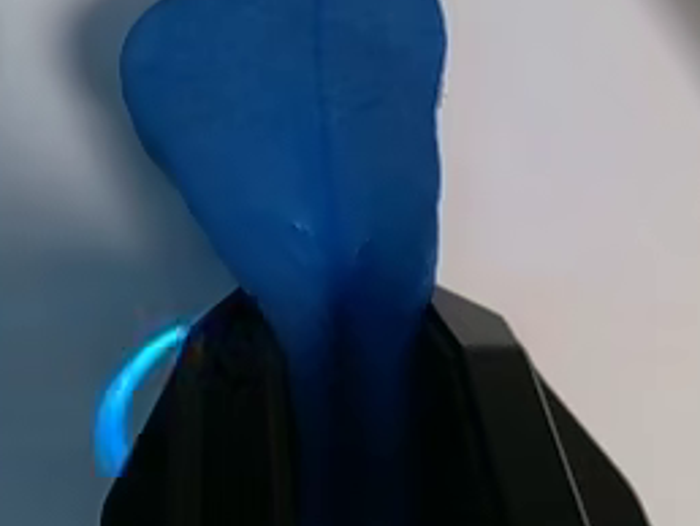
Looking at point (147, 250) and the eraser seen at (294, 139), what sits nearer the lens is the eraser seen at (294, 139).
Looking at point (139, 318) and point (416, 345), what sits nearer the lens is point (416, 345).
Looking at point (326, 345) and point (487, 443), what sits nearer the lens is point (487, 443).
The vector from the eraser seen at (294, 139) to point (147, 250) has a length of 0.041 meters.
